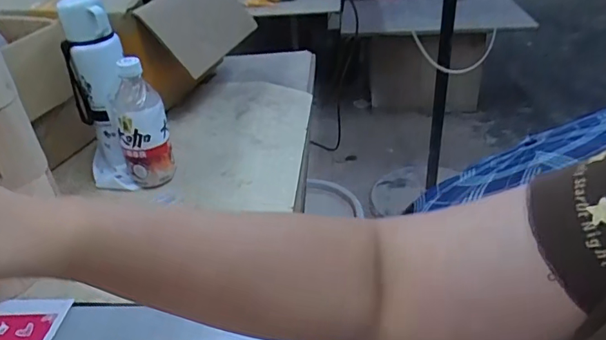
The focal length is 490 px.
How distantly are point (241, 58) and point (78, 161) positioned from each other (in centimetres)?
48.1

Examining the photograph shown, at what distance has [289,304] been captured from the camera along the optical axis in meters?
0.273

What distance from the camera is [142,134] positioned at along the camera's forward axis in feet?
2.195

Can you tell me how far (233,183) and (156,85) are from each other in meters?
0.340

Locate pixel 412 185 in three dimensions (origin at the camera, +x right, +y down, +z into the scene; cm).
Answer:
(41.4, 6.0, 185.1)

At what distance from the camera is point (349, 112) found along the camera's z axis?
2.024m

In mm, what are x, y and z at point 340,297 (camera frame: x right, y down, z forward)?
(21, 72, 275)

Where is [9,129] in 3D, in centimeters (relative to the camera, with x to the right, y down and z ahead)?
(-32.8, -4.5, 54.6)

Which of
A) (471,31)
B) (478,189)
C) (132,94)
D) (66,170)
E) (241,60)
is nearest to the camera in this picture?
(132,94)

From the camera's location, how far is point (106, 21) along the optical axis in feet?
2.174

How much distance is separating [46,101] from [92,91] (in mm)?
156

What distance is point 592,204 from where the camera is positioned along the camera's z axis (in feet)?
0.727

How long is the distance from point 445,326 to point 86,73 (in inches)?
23.88

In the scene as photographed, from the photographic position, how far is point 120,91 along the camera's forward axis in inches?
26.70

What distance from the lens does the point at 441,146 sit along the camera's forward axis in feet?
6.848

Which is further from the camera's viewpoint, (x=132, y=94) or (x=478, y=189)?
(x=478, y=189)

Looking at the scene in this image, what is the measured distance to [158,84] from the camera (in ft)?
3.083

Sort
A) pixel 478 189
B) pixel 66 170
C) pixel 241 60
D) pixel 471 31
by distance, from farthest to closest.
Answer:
pixel 471 31 > pixel 241 60 > pixel 478 189 > pixel 66 170

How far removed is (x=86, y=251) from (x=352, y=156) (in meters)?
1.837

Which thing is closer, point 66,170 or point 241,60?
point 66,170

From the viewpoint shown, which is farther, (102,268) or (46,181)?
(46,181)

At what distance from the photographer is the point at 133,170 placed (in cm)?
70.5

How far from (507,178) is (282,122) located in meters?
0.419
